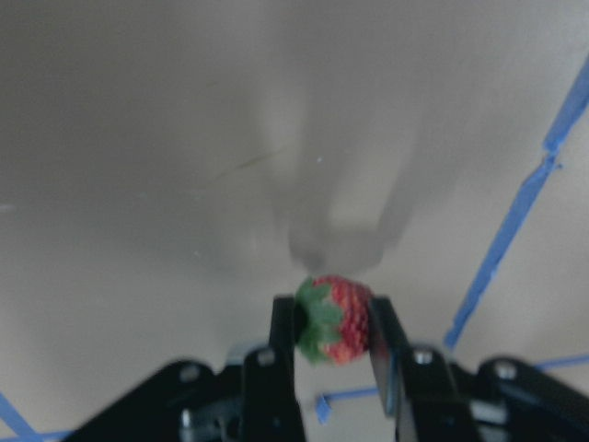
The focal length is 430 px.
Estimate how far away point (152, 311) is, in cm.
17.3
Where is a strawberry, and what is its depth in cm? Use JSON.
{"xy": [334, 301], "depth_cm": 15.0}
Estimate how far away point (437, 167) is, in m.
0.15
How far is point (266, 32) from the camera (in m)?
0.11
